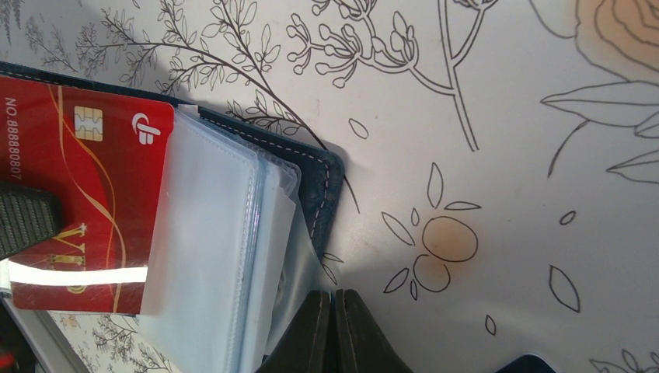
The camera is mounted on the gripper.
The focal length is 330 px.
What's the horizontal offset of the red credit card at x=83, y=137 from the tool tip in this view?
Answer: Left by 8.5 centimeters
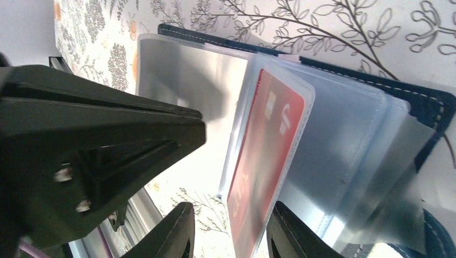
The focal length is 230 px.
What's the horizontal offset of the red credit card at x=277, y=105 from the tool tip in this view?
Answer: Right by 1.7 centimeters
